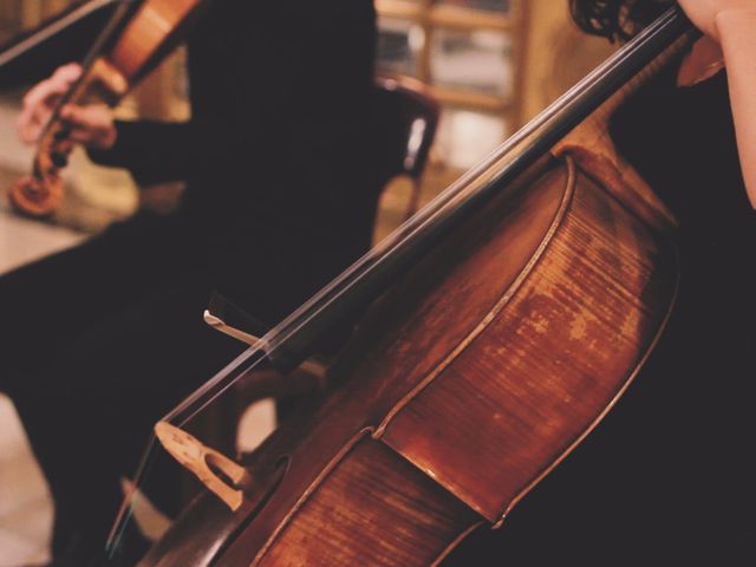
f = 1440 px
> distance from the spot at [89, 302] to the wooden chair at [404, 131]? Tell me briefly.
That's roughly 0.70 meters.
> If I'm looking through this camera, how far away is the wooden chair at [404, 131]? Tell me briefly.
I'd say 2.87 meters.
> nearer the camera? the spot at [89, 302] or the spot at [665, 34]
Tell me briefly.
I'd say the spot at [665, 34].
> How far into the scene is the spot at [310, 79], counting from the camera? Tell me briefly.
The depth is 2.56 meters.
